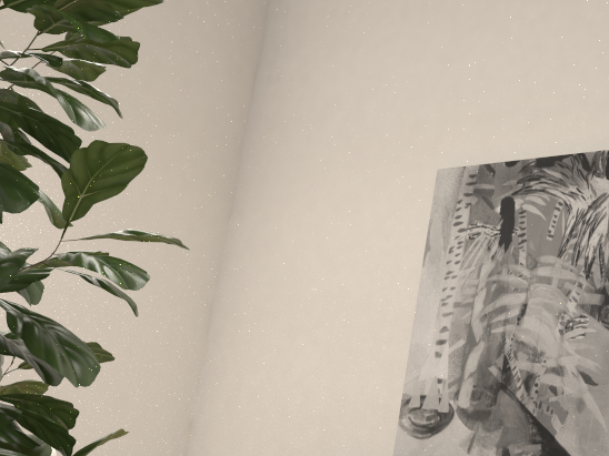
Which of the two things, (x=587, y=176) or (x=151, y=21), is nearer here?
(x=587, y=176)

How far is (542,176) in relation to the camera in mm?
3048

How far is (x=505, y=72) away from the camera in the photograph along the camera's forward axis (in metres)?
3.33

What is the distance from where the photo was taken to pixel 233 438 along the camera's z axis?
3.71 metres

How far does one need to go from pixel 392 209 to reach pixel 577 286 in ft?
2.72

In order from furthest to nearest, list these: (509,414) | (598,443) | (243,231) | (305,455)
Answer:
(243,231), (305,455), (509,414), (598,443)

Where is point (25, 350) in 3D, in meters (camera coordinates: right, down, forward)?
(-0.24, 0.11, 0.83)

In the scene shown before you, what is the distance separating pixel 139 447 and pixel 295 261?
0.94 meters

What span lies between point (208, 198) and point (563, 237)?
160 cm

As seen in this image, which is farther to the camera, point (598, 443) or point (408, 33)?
point (408, 33)

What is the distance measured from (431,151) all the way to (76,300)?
1376 millimetres

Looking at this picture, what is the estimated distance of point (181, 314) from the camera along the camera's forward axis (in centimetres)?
390

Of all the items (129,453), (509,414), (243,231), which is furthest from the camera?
(243,231)

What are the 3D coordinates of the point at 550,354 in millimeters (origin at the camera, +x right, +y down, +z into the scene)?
(705, 364, 2846)

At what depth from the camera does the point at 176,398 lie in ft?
12.7

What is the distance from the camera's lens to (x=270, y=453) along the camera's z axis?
3555mm

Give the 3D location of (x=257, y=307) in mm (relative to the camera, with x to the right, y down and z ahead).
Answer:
(-184, 312, 3833)

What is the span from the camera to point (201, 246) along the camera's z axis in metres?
3.99

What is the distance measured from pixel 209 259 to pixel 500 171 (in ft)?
4.44

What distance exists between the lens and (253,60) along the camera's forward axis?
4.26 metres

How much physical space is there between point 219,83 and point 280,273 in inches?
34.1

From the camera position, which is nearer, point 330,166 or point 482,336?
point 482,336

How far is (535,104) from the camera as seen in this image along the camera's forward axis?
321 centimetres
